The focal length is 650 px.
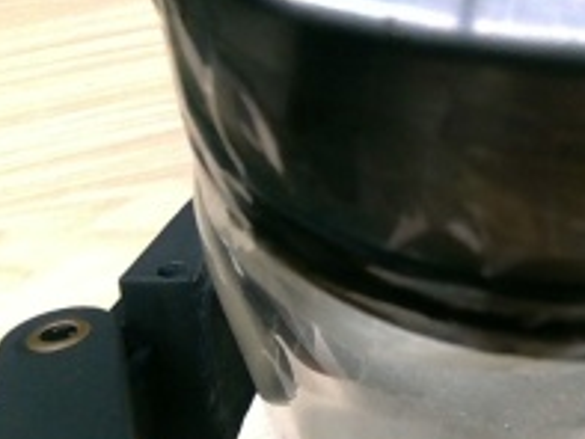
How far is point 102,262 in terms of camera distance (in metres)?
0.246

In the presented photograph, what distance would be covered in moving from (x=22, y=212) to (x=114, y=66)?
87mm

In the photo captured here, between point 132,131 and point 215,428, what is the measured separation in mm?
221

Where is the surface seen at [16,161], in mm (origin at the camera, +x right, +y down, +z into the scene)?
(-109, -24, 286)

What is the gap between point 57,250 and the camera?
252mm

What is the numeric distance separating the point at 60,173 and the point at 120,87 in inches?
2.08

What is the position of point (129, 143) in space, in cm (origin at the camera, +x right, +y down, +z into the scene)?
(-6.6, -3.2, 28.4)

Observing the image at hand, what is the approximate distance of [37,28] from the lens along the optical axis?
1.140ft

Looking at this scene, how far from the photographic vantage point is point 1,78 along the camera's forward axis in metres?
0.324

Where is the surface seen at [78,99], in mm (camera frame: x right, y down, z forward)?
(-93, -54, 306)

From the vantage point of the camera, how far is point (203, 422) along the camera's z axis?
83mm

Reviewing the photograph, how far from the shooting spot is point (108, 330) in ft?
0.249

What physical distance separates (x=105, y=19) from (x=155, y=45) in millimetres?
38

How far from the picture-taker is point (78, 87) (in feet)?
1.022

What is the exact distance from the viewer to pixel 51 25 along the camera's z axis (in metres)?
0.348

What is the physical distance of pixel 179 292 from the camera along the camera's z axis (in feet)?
0.254

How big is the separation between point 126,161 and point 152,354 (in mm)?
207
